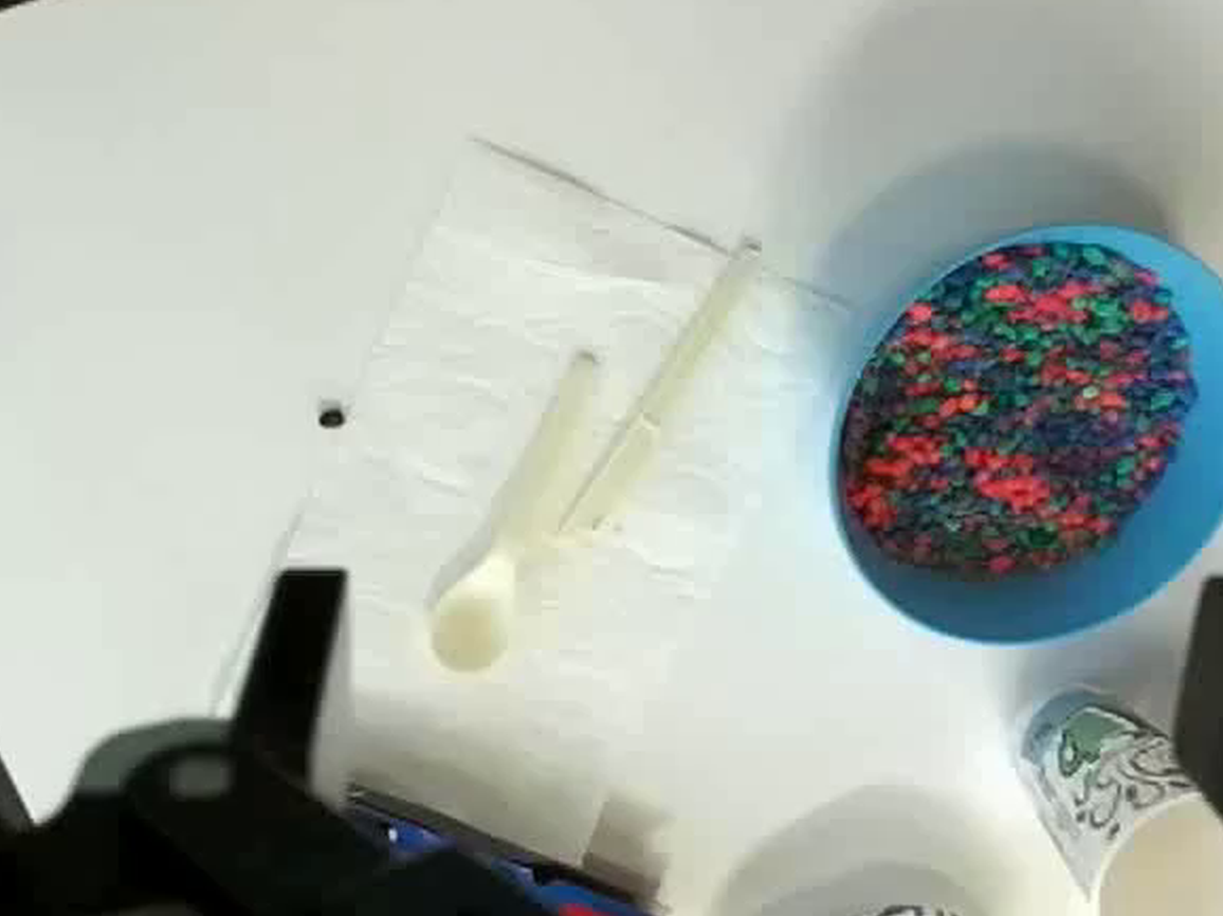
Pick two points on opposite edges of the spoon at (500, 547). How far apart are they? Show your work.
Physical size ~ 14.9 cm
Endpoints: (453, 669), (576, 353)
Size in the image = sqrt((576 - 453)**2 + (669 - 353)**2) = 339 px
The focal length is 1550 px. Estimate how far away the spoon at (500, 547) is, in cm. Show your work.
Distance = focal length * physical size / size in the image = 1550 * 14.9 / 339 = 68.1 cm
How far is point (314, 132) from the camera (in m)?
0.589
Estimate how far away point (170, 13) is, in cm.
56.7
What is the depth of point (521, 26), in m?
0.584
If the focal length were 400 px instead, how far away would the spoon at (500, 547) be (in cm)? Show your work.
Distance = focal length * physical size / size in the image = 400 * 14.9 / 339 = 17.6 cm
